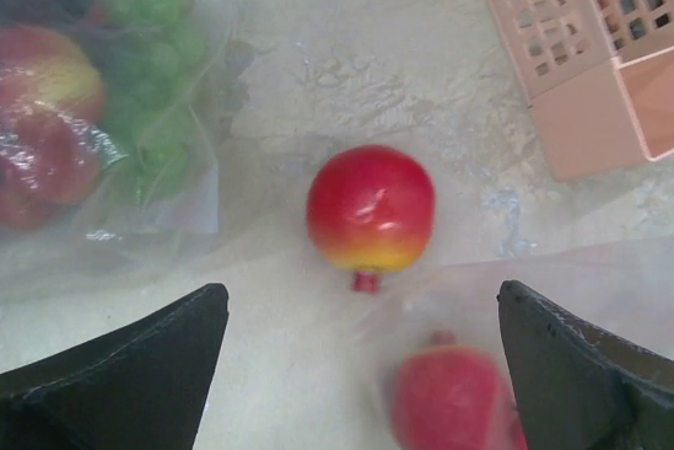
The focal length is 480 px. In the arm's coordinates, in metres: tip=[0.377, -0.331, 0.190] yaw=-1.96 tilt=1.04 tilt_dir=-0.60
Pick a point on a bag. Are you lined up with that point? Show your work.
Bag: pixel (113, 7)
Where the gripper would land if lowered straight down: (286, 292)
Error right in the image ~ -0.098 m
Error up in the image ~ 0.139 m
Image right, in the arm's axes = (cos(yaw), sin(yaw)) = (cos(-1.96), sin(-1.96)) = (-0.379, -0.925)
Image up, in the arm's axes = (-sin(yaw), cos(yaw)) = (0.925, -0.379)
Move = error right * image right + error up * image up = -0.098 * (-0.379, -0.925) + 0.139 * (0.925, -0.379) = (0.166, 0.038) m
Goal = tip + move = (0.377, -0.331) + (0.166, 0.038) = (0.543, -0.293) m
Distance to move = sqrt(0.166**2 + 0.038**2) = 0.170 m
Lined up (within 0.02 m)? 0.170 >= 0.02, so no
